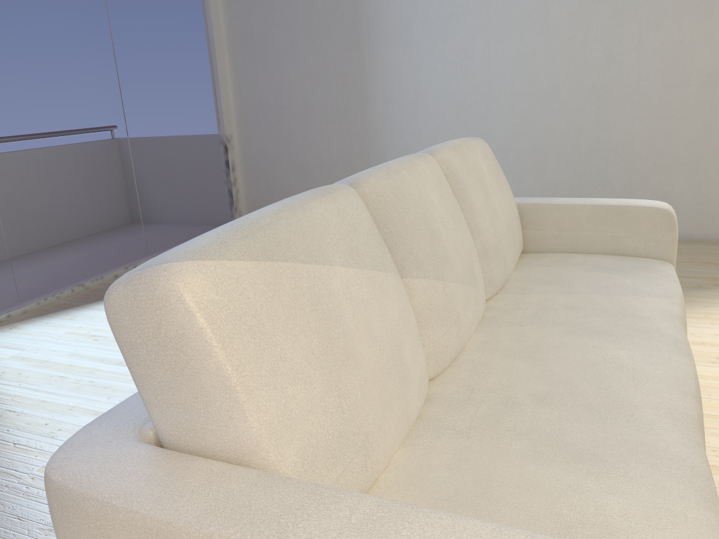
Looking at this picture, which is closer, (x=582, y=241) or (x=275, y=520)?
(x=275, y=520)

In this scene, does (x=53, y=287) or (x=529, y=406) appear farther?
(x=53, y=287)

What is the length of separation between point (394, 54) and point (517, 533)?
4074mm

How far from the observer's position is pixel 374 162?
4.62m

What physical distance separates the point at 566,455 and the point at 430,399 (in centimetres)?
34

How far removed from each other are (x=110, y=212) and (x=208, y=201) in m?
1.00

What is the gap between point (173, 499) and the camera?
30.2 inches

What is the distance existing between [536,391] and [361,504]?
0.74m

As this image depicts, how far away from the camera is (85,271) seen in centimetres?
376

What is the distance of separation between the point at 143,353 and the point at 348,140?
393 centimetres

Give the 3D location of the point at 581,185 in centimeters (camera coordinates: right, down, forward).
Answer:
(145, -55, 409)

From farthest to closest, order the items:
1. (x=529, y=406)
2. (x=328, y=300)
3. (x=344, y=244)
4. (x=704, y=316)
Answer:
(x=704, y=316) → (x=529, y=406) → (x=344, y=244) → (x=328, y=300)

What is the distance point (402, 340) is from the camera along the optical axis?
125cm

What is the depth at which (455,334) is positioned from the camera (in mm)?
1546

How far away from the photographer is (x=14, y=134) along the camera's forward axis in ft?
10.8

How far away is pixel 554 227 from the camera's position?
245 cm

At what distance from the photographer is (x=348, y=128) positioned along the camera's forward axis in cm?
462

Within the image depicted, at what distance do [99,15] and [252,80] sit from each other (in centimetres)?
131

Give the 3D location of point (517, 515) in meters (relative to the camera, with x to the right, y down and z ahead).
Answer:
(0.25, 0.38, 0.97)

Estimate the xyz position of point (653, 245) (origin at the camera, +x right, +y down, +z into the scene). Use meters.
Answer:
(1.10, -0.09, 2.32)

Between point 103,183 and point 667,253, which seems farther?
point 103,183

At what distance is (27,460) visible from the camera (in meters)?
1.94

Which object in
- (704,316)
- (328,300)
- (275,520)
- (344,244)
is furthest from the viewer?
(704,316)
